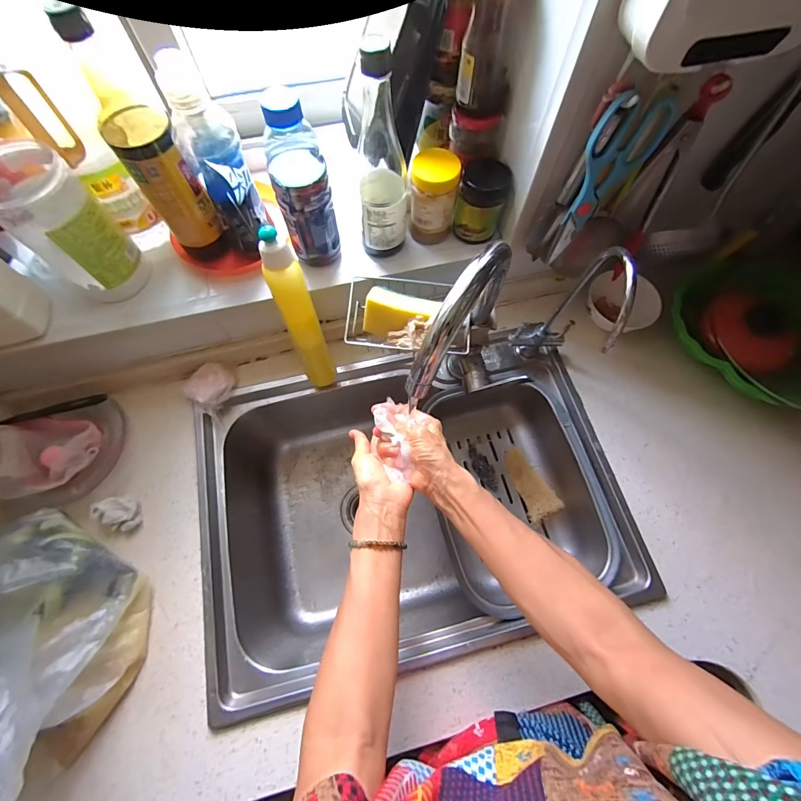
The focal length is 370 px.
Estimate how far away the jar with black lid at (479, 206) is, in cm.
53.8
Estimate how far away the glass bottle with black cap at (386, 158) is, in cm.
45.9
